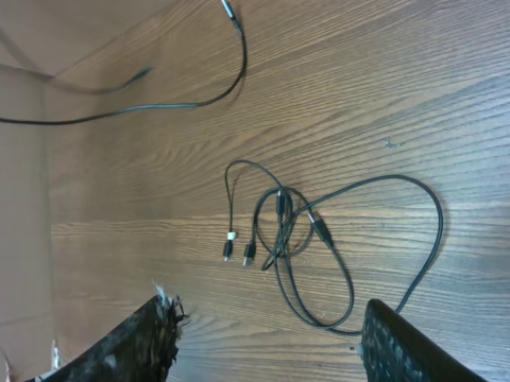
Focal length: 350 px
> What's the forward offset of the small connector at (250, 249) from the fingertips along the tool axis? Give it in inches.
13.6 inches
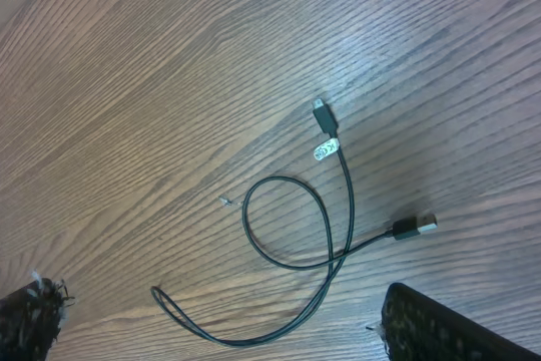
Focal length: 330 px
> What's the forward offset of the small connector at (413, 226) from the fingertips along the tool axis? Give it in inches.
5.5 inches
